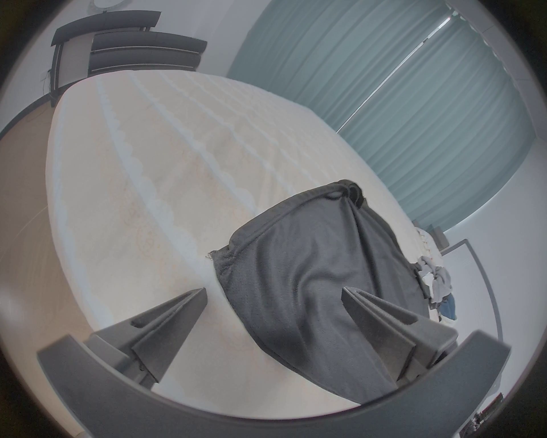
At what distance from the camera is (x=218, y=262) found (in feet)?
0.34

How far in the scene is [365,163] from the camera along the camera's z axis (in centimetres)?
93.9

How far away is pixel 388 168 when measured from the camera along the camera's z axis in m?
1.19

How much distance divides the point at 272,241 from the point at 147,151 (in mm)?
156

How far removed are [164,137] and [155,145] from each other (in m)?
0.02

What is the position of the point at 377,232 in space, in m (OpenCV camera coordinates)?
(0.239, 0.031, 0.293)

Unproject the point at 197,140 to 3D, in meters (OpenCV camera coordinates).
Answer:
(-0.093, -0.097, 0.157)

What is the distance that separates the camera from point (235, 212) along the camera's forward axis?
13.5 cm

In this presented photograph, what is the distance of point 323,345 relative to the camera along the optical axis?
10.1 centimetres

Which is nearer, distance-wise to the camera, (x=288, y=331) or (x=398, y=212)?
(x=288, y=331)

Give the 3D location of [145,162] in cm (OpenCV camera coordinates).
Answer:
(-12.0, -5.3, 10.6)

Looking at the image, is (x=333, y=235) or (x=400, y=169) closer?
(x=333, y=235)

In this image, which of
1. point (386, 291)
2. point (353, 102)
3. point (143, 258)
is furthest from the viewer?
point (353, 102)

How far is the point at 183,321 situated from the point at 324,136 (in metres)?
0.72

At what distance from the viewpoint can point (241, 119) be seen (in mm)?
248

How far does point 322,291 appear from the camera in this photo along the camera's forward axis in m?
0.14

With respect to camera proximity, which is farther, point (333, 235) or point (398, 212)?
point (398, 212)

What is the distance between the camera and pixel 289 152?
0.27m

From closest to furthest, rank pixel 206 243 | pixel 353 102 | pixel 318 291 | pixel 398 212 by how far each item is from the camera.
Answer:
pixel 206 243 < pixel 318 291 < pixel 398 212 < pixel 353 102

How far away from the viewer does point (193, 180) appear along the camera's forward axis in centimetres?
12.7

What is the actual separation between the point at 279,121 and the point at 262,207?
32.6 centimetres

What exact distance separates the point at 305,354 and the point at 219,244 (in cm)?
11.0

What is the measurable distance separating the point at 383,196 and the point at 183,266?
0.84 m
